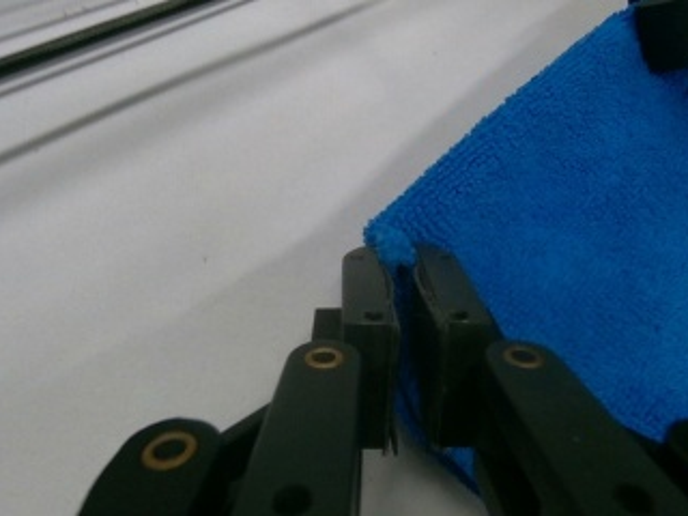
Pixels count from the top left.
The estimated depth of the shared blue cloth @ column 648, row 246 from the camera is 0.116 m.
Of the point at column 256, row 349 and the point at column 663, row 31, the one sitting further away is the point at column 663, row 31.
The 3D distance between the point at column 185, row 433 and the shared blue cloth @ column 648, row 246 comes to 0.115 m.
The distance between the camera and the point at column 287, row 287 comes out to 0.116 m.
As the crow flies, the point at column 256, row 349 to the point at column 493, row 179 is 0.067 m.
The point at column 493, row 179 is farther from the camera than the point at column 185, row 433 by 0.047 m.
As the crow flies, the point at column 287, row 287 to the point at column 663, row 31 is 0.129 m.
The distance between the camera and the point at column 633, row 145 comes out to 0.130 m.
